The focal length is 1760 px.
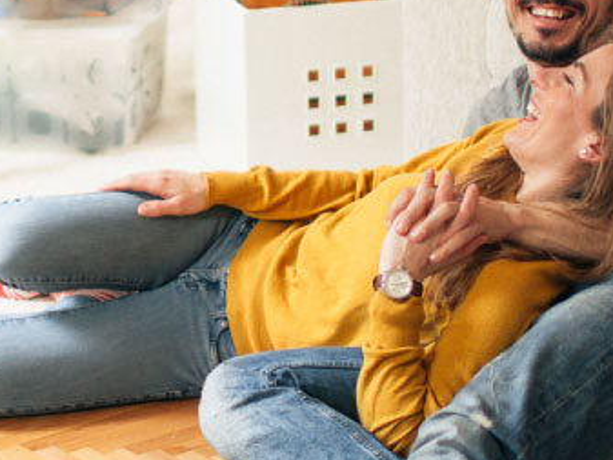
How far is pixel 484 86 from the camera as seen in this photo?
2.60m

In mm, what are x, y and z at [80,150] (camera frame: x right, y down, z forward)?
(-459, -164, 3599)

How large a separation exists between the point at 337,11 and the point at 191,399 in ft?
3.54

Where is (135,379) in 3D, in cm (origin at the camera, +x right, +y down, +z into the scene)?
(-22, 19, 228)

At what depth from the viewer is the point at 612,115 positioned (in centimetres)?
198

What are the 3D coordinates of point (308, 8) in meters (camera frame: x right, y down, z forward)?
(0.00, -0.40, 3.19)

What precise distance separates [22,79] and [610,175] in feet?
6.03

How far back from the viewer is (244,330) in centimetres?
217

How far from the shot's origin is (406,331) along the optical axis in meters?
1.89

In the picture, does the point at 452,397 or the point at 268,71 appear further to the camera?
the point at 268,71

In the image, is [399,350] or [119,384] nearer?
[399,350]

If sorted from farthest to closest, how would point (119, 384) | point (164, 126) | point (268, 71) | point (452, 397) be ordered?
1. point (164, 126)
2. point (268, 71)
3. point (119, 384)
4. point (452, 397)

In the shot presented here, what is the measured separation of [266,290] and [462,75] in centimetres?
66

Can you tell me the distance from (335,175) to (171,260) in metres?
0.23

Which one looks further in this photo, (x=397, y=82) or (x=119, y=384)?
(x=397, y=82)

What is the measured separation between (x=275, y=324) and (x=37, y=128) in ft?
5.28

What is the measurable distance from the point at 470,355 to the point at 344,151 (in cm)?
141

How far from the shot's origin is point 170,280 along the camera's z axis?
225 centimetres

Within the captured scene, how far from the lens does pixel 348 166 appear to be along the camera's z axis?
3293mm

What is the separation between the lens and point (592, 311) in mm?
1864

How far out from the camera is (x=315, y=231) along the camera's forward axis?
7.05 feet

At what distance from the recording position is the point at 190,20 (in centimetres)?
492

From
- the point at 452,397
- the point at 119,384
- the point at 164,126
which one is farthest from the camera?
the point at 164,126
